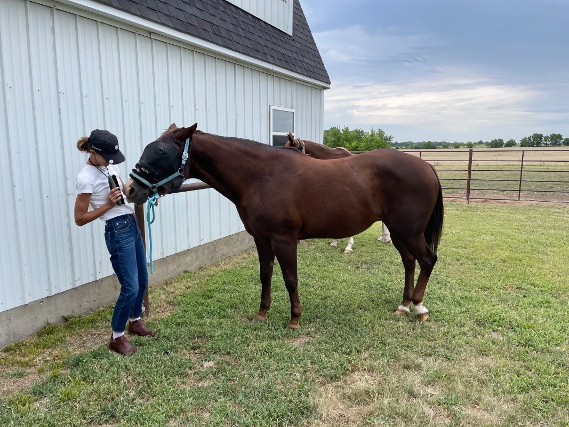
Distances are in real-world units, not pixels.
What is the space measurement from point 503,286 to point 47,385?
4.88 metres

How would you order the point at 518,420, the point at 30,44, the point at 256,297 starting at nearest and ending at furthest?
the point at 518,420, the point at 30,44, the point at 256,297

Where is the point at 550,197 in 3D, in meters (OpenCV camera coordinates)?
(9.86, -0.60, 13.27)

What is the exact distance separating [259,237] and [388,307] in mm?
1734

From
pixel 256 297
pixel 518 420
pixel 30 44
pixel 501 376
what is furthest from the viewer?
pixel 256 297

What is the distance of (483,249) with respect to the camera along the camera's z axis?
6316 millimetres

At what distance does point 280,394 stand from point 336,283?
2452mm

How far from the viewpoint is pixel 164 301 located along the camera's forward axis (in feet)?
13.8

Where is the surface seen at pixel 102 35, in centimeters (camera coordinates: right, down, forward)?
(-195, -190, 384)

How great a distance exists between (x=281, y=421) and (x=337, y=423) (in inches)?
13.8

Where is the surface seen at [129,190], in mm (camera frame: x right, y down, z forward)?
(-1183, -177, 2742)

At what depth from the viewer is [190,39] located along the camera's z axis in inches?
190

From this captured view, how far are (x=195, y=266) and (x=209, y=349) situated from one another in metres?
2.53

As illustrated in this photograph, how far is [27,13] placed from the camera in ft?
10.3

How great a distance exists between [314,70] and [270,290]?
19.2ft

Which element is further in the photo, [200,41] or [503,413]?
[200,41]

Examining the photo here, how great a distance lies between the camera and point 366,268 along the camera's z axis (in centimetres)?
546

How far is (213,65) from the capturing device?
5.47 meters

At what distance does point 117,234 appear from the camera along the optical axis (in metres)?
2.80

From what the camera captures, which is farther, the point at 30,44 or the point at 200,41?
the point at 200,41

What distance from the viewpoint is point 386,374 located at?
2.72 m

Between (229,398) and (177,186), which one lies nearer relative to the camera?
(229,398)

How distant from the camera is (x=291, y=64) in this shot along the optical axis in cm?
715
